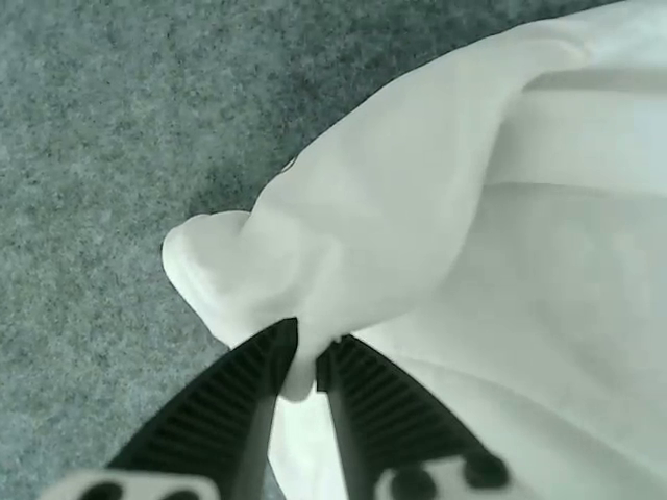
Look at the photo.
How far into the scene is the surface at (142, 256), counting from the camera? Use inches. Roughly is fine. 7 inches.
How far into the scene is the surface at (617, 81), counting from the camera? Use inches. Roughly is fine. 5 inches.
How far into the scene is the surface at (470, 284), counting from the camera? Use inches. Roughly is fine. 6 inches.
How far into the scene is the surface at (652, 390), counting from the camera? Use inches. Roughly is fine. 6 inches.
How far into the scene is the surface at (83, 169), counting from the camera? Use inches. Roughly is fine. 7 inches.
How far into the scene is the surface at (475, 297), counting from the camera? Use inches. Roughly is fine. 6 inches.
